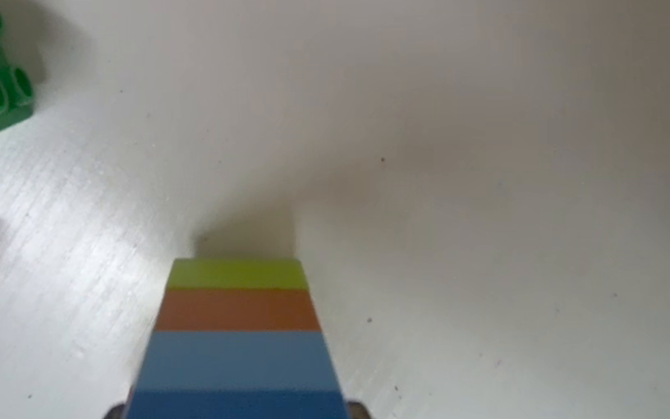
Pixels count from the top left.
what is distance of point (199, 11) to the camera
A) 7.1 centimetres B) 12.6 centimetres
B) 12.6 centimetres
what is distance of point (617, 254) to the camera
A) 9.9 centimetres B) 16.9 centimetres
B) 16.9 centimetres
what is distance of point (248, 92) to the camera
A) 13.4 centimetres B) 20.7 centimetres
A) 13.4 centimetres
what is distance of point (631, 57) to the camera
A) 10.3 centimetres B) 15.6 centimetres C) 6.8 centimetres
B) 15.6 centimetres
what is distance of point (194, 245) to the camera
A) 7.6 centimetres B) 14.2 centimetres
B) 14.2 centimetres
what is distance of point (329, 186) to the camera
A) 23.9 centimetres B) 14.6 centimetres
B) 14.6 centimetres
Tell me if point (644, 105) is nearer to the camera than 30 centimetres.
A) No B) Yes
B) Yes
